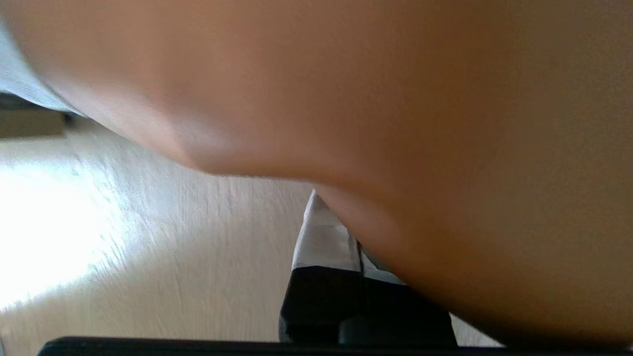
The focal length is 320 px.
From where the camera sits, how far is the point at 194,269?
401 millimetres

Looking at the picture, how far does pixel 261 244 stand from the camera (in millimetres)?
335

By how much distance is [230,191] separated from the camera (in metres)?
0.340

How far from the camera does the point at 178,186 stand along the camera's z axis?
382 mm

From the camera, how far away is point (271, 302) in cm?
34.5

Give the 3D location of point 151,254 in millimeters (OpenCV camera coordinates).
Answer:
(-234, 106, 445)

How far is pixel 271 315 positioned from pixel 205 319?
0.377ft

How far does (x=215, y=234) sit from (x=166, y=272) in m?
0.128

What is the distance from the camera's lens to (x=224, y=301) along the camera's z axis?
383mm

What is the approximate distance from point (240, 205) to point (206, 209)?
5.4 centimetres

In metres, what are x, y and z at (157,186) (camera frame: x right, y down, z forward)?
(-0.204, 0.010, 0.402)

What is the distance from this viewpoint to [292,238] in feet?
1.029

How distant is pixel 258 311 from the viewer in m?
0.357

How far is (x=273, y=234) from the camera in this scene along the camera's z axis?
0.324 metres

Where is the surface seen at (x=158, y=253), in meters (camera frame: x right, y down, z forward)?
(-0.219, 0.102, 0.434)
